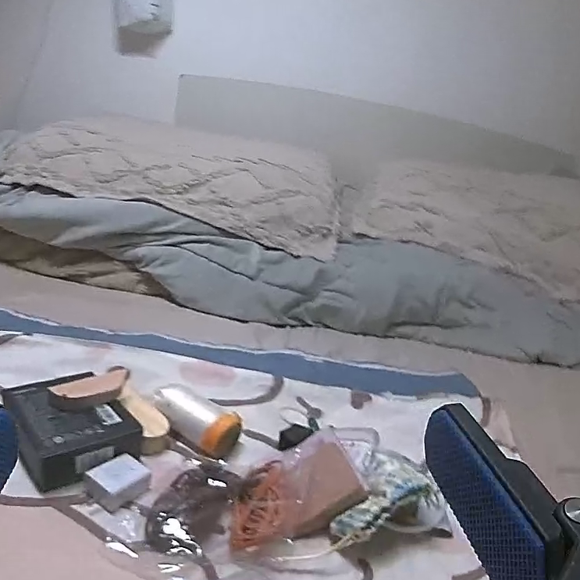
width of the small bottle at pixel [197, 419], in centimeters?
Just about 4.8cm.
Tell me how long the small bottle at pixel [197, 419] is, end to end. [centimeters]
Probably 9.2cm.
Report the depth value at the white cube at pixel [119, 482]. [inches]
Depth: 13.9in.
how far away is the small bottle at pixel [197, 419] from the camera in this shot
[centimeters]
Roughly 43.2cm from the viewpoint.
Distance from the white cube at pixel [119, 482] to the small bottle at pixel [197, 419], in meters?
About 0.103m, straight-line.
